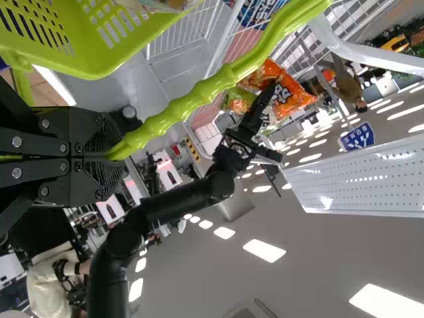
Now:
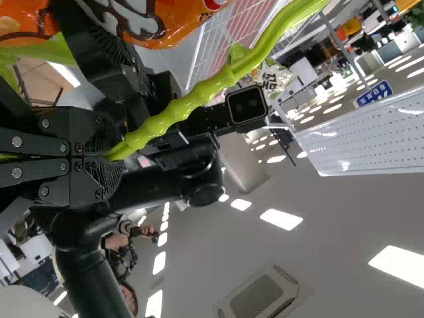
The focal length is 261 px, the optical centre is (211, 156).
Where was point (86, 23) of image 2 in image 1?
moved
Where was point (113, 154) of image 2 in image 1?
on the gripper
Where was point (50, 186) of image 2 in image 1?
on the gripper
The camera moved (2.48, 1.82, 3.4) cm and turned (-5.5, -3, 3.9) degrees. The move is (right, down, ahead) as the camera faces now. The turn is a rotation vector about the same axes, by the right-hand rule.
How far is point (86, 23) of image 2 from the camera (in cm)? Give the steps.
Same point in image 1: it moved, so can't triangulate
Depth by eye ≈ 15.3 cm
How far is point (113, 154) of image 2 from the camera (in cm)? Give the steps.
Same point in image 1: it moves with the camera, so can't triangulate
Depth by eye ≈ 17.3 cm
